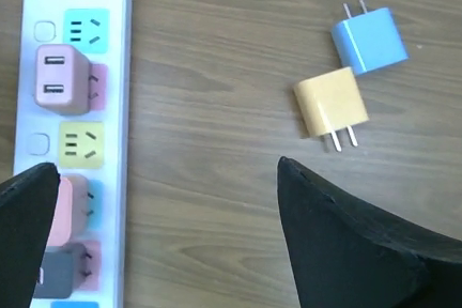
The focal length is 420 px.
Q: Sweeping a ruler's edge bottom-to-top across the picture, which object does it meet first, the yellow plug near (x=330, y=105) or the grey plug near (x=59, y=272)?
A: the grey plug
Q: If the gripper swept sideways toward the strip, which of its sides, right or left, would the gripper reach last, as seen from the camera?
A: left
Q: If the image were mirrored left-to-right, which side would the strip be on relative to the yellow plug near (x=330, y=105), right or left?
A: right
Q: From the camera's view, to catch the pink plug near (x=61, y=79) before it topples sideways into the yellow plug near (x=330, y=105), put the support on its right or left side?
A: right
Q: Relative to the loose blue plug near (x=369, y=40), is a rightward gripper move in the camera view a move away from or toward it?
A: toward
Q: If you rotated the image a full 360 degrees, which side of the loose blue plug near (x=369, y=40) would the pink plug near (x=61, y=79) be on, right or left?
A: left
